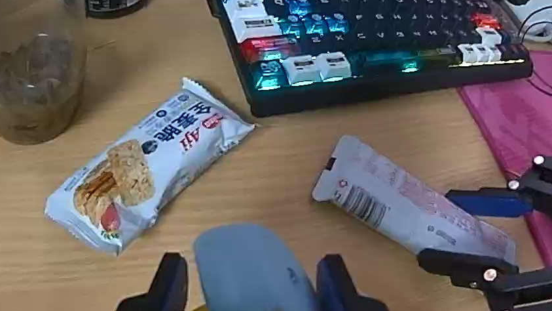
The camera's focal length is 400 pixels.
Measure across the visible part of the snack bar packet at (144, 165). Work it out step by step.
Real span: about 4.4 cm
Opposite edges: (120, 136), (173, 199)
Apparent span = sqrt((173 - 120)^2 + (199 - 136)^2) = 82 px
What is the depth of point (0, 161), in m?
0.206
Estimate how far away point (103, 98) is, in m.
0.242
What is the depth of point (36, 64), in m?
0.168
